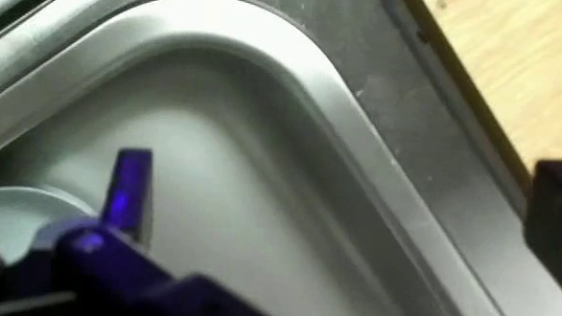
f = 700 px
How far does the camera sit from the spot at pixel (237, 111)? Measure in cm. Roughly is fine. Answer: 56cm
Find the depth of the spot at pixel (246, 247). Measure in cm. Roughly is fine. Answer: 60cm
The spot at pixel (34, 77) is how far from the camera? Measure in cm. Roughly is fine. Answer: 40cm
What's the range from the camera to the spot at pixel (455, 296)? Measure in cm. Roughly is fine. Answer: 49cm
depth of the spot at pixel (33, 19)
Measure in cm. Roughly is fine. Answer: 40cm
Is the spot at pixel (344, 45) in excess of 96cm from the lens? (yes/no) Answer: no
